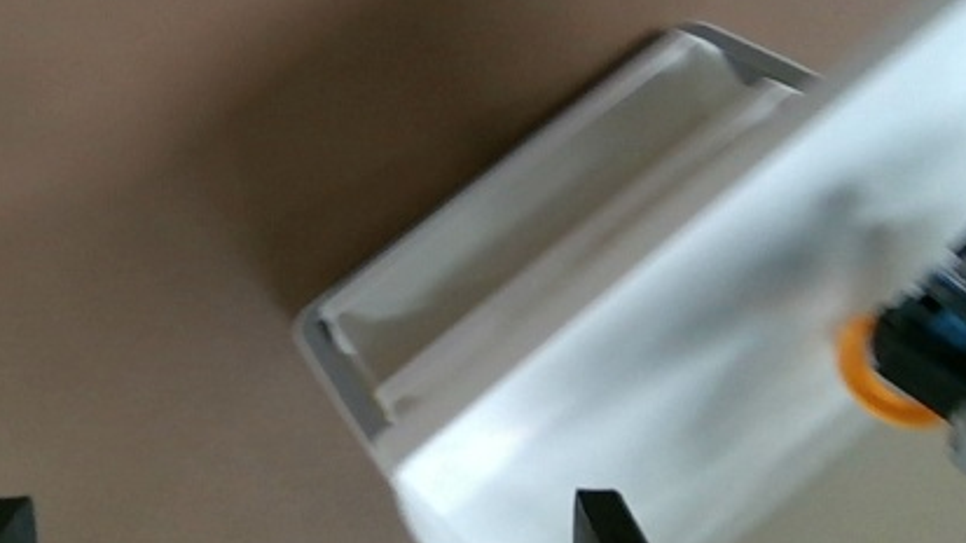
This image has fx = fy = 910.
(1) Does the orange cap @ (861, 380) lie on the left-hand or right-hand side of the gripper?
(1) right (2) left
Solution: (1) right
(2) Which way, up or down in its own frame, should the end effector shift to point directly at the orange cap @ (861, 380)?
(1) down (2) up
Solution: (1) down
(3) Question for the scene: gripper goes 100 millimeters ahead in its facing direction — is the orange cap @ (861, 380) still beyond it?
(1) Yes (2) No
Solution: (1) Yes
